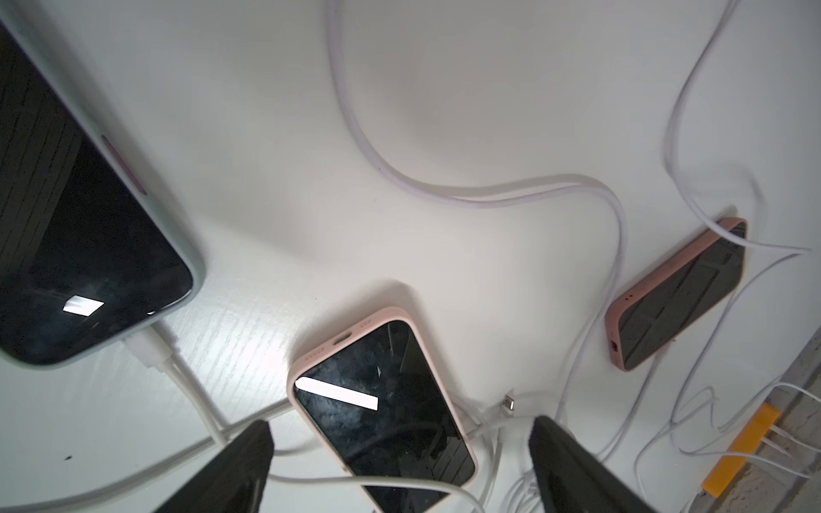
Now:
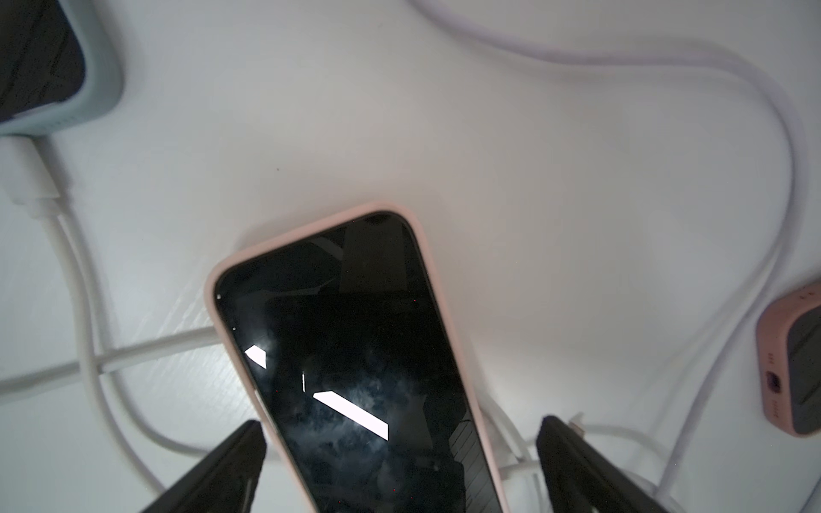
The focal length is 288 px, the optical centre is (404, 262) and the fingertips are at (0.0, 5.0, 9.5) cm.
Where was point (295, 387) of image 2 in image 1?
[347, 427]
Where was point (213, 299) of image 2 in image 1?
[293, 390]
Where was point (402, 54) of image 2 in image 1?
[390, 215]
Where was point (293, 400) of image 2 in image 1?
[346, 435]
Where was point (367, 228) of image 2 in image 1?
[383, 330]
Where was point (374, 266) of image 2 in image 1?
[390, 350]
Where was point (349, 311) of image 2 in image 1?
[377, 377]
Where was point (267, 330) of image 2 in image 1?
[327, 401]
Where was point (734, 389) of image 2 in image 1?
[593, 354]
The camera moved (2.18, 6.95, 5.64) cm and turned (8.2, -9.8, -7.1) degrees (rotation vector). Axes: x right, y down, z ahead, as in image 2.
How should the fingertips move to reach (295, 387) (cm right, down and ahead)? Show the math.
In image 1: (347, 427)
Lens distortion: small, but non-square pixels can throw off triangulation
Depth: about 10.8 cm
Right of the camera: about -4.1 cm
Down from the camera: about 4.4 cm
Offset = (right, down, depth) - fingertips = (-4.1, 4.4, 10.8) - (0.0, 5.0, 9.5) = (-4.1, -0.6, 1.3) cm
Is that point where the fingertips would close? maybe
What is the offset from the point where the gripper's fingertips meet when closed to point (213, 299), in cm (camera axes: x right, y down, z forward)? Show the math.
In image 1: (293, 390)
Lens distortion: small, but non-square pixels can throw off triangulation
Depth: about 9.9 cm
Right of the camera = (x - centre x) * depth / focal length = (213 - 404) * 9.9 / 288 = -6.6 cm
Down from the camera = (y - centre y) * depth / focal length = (299 - 262) * 9.9 / 288 = 1.3 cm
Offset = (right, down, depth) - fingertips = (-6.6, 1.3, 9.9) - (0.0, 5.0, 9.5) = (-6.6, -3.7, 0.4) cm
Is that point where the fingertips would close? no
